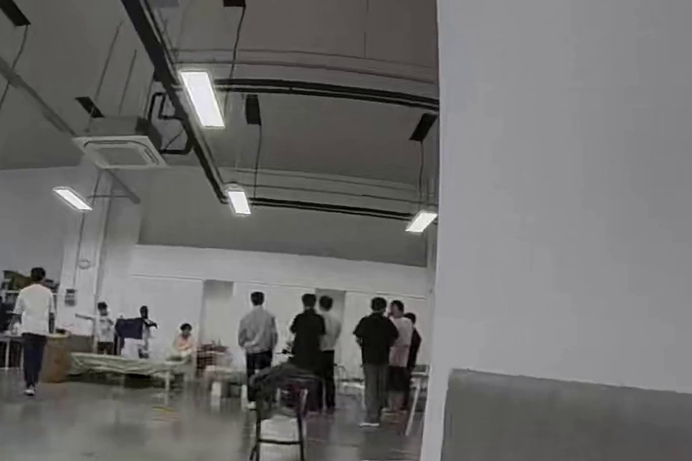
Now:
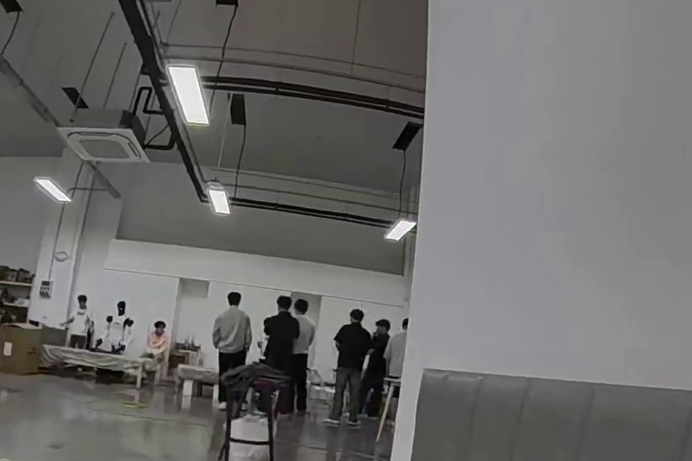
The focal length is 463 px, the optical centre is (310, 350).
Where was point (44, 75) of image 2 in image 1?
[57, 86]
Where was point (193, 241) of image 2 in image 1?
[215, 243]
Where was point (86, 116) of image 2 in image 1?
[102, 124]
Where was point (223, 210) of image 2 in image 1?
[243, 210]
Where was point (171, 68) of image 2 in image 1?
[183, 72]
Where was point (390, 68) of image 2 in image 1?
[402, 60]
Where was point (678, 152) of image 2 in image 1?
out of view
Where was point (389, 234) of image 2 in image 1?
[411, 227]
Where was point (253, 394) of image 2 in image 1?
[282, 393]
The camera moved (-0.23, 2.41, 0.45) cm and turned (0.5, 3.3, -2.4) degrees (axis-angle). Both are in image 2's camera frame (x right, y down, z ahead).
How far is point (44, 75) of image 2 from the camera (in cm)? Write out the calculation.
Same point in image 1: (57, 86)
Lens distortion: too large to triangulate
Depth by eye ≈ 598.5 cm
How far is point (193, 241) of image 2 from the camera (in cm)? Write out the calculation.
Same point in image 1: (215, 243)
Lens distortion: small
Corrected for the turn = (215, 243) rotated by (-0.5, -3.3, 2.4) degrees = (192, 241)
Parallax in x = 192 − 193 = -1 px, too small to triangulate
Depth by eye ≈ 778.6 cm
